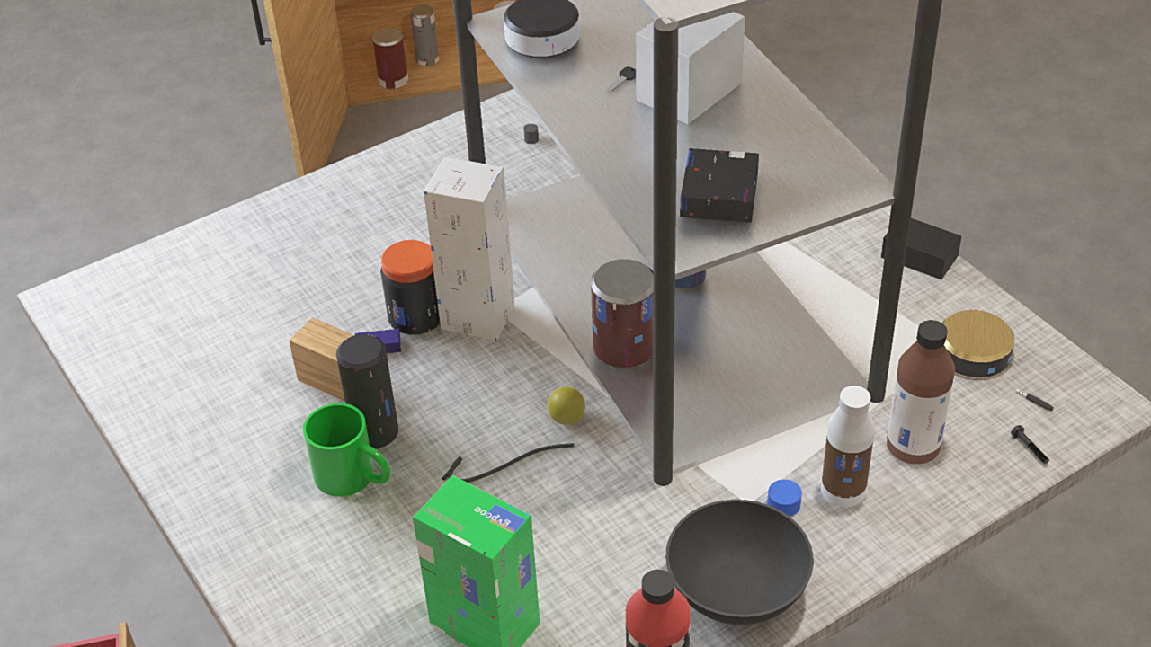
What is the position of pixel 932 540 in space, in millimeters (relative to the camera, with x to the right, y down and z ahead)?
(371, 225, 1671)

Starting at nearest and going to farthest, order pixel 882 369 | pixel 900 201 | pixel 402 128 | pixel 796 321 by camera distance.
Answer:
pixel 900 201 → pixel 882 369 → pixel 796 321 → pixel 402 128

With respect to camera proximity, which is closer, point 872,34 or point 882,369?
point 882,369

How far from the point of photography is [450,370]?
6.145 ft

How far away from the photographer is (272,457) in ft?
5.854

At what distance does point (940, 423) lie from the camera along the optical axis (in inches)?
67.35

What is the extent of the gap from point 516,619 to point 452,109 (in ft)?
6.936

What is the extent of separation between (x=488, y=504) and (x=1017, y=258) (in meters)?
1.881

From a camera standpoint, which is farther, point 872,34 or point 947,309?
point 872,34

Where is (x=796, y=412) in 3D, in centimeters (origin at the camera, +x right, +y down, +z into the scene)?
(24.6, 10.0, 179.6)

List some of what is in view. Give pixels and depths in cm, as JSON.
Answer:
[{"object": "cylinder", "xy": [785, 496], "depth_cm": 169.3}, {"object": "bowl", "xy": [739, 561], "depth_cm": 165.4}]

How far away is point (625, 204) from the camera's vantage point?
1.621 metres

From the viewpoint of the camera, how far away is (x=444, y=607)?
1571mm

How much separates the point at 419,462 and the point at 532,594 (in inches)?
10.51

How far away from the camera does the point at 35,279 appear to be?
3.161 meters

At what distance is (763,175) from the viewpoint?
1.646 meters

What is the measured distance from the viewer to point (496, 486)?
68.63 inches

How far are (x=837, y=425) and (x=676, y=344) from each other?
0.294 meters
